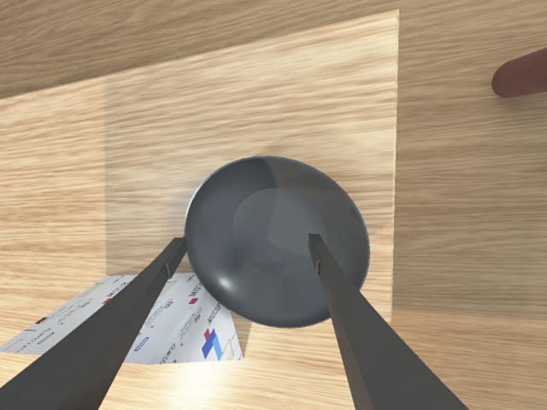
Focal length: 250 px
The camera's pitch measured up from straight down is 23 degrees.
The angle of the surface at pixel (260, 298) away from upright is 46 degrees.
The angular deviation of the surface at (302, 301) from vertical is 46 degrees.
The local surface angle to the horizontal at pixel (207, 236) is 44 degrees.
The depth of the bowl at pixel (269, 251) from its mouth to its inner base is 3.0cm.
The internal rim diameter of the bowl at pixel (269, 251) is 13.9cm.
